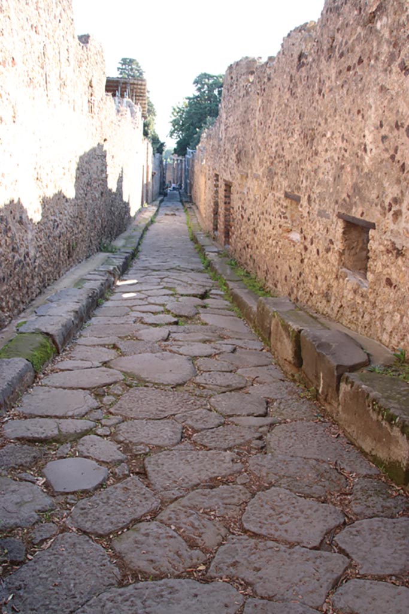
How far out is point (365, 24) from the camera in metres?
3.77

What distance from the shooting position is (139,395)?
12.2 feet

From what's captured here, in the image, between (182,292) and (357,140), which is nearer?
(357,140)

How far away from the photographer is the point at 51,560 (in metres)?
2.06

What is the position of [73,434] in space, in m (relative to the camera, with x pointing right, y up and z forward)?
(-0.74, -0.72, 3.10)

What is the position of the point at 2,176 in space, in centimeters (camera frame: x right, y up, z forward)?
(-175, 113, 471)

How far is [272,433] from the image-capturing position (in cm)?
323

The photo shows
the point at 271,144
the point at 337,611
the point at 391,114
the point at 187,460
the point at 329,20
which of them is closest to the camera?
the point at 337,611

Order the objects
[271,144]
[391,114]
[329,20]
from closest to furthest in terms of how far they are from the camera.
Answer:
1. [391,114]
2. [329,20]
3. [271,144]

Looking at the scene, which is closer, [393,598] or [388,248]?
[393,598]

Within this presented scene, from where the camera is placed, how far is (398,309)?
11.0 feet

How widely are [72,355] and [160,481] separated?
6.86 feet

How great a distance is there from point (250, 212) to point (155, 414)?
4910mm

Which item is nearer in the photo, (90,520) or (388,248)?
(90,520)

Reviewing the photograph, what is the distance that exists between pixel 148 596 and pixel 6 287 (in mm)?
3536

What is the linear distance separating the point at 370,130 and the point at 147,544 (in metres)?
2.93

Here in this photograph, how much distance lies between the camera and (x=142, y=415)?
3398mm

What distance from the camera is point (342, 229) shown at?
422cm

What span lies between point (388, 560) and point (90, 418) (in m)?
1.88

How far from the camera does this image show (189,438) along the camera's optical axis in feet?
10.2

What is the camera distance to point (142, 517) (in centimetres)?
236

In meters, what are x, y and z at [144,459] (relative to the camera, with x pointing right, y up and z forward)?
(-0.32, -0.80, 2.88)

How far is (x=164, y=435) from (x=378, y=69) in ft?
8.87
